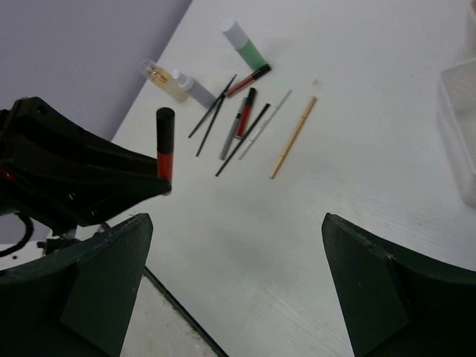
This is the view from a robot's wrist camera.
(1) If the arm jogs its gripper a bit to the left in the camera image, does that move it away from or toward the gold stick at column 313, row 100?
1. toward 2. away from
Solution: 2.
(2) Moving sideways at a steady speed, the gold stick at column 313, row 100 would exit the picture slowest by heading which way, right or left?
1. right 2. left
Solution: 2.
(3) Turned upside down by a half turn, would the image show the white slotted plastic box at column 457, row 82 in its right half?
1. no 2. yes
Solution: 1.
